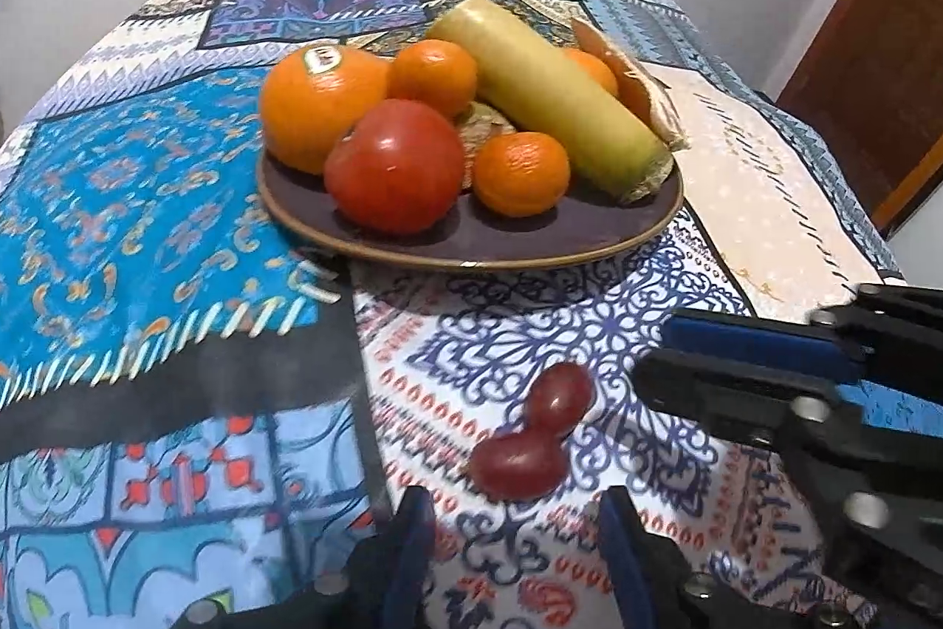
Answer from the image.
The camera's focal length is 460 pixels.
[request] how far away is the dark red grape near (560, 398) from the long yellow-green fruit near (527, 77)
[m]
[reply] That's roughly 0.121 m.
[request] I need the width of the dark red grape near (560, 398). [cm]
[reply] 1.8 cm
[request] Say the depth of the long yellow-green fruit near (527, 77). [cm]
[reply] Depth: 14.5 cm.
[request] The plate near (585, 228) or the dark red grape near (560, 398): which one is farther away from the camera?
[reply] The plate, I'd say.
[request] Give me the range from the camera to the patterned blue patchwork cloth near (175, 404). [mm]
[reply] It's roughly 119 mm from the lens.
